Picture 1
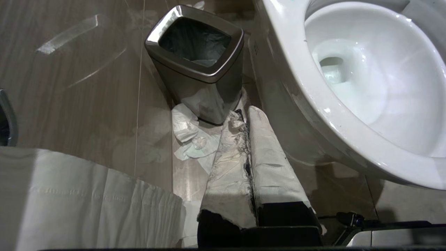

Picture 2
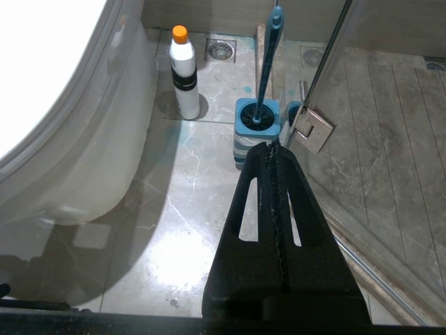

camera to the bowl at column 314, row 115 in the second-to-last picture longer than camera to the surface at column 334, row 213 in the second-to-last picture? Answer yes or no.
No
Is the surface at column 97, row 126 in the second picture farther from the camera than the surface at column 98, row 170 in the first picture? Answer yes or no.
Yes
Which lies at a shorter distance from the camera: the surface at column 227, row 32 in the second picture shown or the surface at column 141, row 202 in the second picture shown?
The surface at column 141, row 202 in the second picture shown
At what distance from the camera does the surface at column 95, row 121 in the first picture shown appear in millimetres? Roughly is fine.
About 355 millimeters
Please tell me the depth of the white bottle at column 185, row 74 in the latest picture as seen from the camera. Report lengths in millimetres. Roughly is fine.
About 650 millimeters
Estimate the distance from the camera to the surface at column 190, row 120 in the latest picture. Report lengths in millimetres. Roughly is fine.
About 788 millimeters
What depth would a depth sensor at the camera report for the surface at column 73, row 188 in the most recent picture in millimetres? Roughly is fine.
About 497 millimeters
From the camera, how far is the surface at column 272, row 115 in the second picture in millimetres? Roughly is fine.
About 608 millimeters
